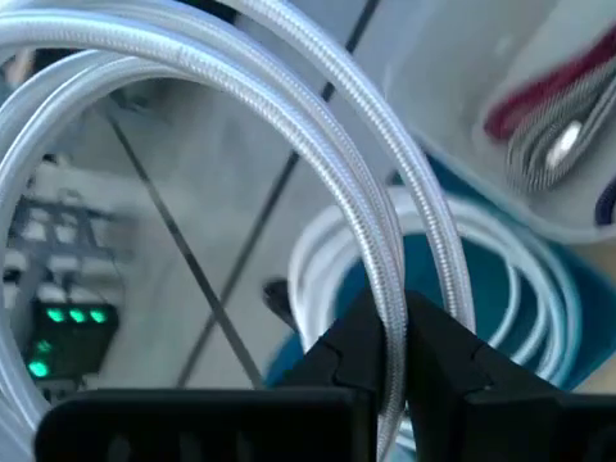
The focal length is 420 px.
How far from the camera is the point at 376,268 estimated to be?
0.083 meters

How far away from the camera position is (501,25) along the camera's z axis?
0.230m

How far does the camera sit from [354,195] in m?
0.079

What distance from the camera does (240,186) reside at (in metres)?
2.097

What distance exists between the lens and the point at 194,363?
2.165 meters

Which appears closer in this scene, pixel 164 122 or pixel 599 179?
pixel 599 179

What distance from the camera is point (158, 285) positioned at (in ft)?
8.591

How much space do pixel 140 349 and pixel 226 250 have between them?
1050 mm

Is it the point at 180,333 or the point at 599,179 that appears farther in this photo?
the point at 180,333

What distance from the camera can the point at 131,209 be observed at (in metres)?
3.143

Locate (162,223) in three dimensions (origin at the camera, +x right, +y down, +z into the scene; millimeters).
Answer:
(-912, -44, 2714)

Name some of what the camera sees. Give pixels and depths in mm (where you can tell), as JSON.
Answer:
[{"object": "teal bin", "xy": [601, 308], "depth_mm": 188}, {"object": "white braided cable", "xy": [200, 63]}]

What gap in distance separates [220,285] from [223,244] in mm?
206

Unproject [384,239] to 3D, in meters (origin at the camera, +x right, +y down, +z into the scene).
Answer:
(0.015, 0.002, 0.082)

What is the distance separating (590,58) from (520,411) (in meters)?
0.230

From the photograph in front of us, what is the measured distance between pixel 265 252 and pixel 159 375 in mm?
1123

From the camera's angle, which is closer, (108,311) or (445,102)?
(445,102)

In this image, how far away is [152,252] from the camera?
2763 mm
